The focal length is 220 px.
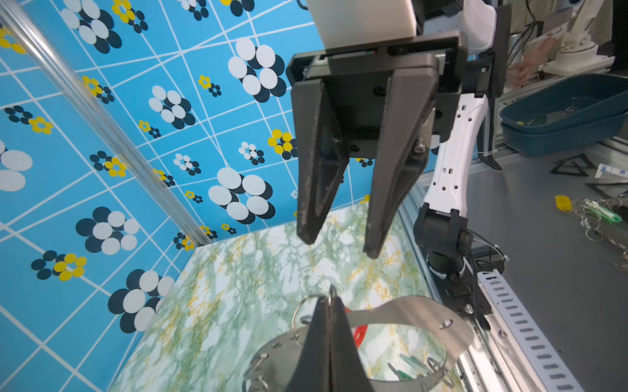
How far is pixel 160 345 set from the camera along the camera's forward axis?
520mm

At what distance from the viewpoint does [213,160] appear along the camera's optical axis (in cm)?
67.8

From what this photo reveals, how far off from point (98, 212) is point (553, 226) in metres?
1.047

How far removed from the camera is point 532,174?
56.3 cm

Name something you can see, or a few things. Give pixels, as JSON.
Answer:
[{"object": "red key tag", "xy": [360, 334]}, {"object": "grey crescent plate", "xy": [407, 309]}]

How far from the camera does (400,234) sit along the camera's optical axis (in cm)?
55.4

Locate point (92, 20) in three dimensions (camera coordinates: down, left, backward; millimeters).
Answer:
(-340, 533, -493)

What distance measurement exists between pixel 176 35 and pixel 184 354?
67.8 cm

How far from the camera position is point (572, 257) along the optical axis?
0.392 metres

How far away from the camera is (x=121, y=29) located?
50.2 cm

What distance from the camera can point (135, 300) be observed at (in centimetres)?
59.4

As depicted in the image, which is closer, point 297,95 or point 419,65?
point 419,65

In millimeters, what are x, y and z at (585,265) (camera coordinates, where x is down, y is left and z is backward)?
(137, -444, -377)

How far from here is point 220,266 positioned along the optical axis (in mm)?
664

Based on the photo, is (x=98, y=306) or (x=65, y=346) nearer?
(x=65, y=346)

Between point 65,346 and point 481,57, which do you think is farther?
point 65,346

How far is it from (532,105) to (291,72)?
844 mm

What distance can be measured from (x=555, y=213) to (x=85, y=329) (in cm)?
105.5
